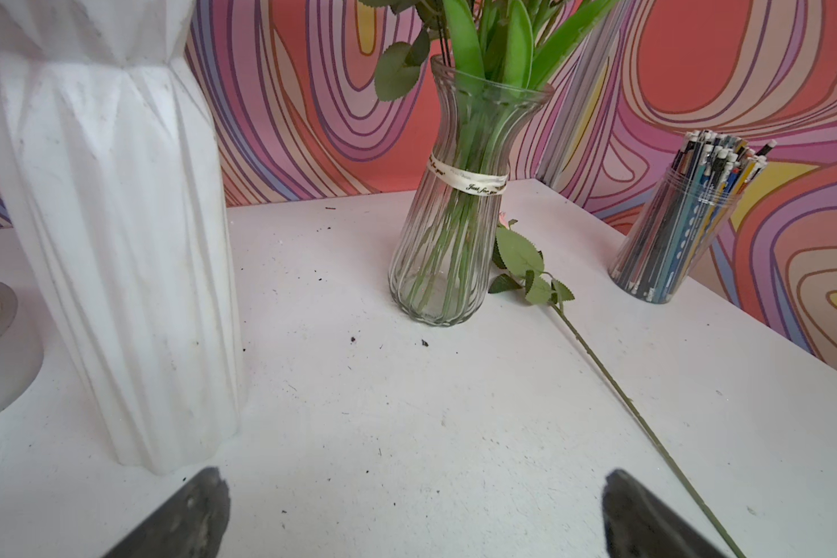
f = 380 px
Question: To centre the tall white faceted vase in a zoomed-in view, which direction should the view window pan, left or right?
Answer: left

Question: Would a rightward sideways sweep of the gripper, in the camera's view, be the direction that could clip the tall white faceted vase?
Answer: no

